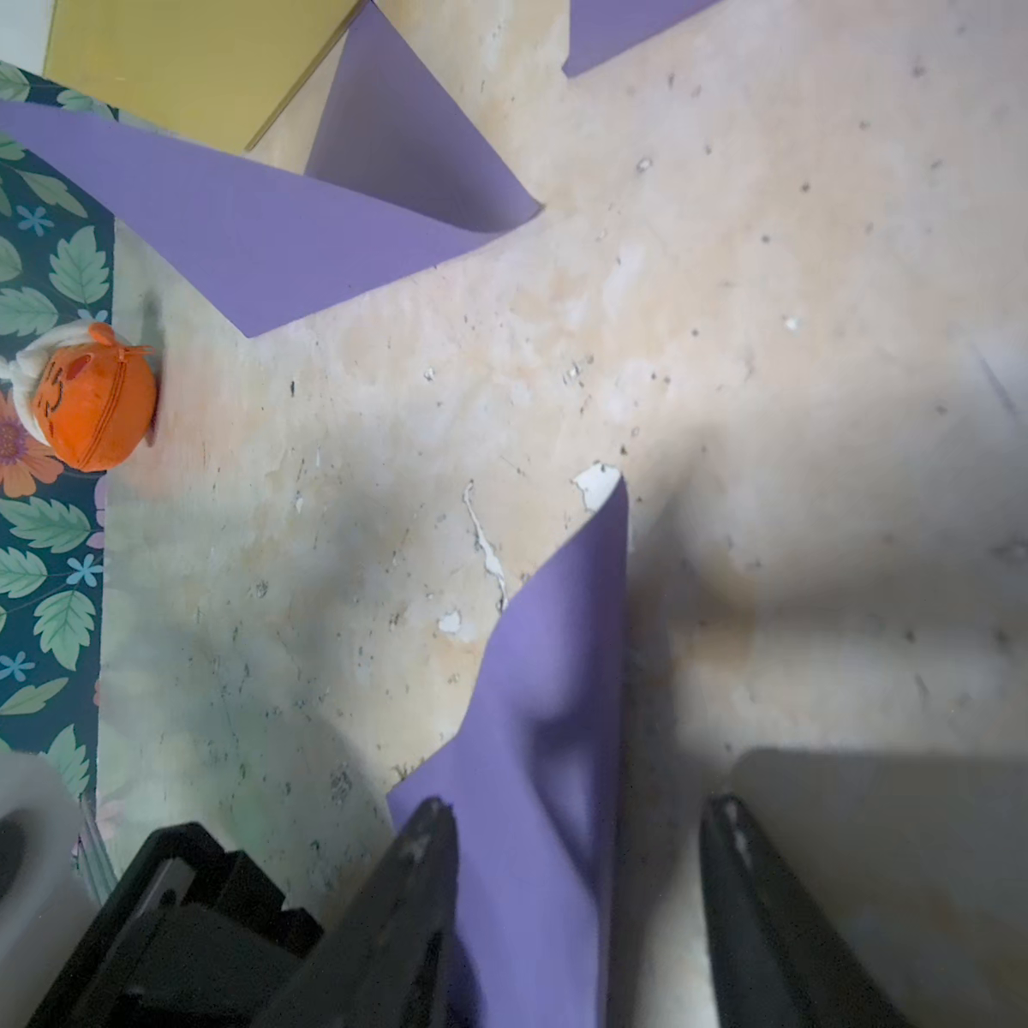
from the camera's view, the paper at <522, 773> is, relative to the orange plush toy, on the right.
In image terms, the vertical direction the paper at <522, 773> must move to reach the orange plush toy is up.
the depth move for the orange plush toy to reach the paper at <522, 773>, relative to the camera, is closer
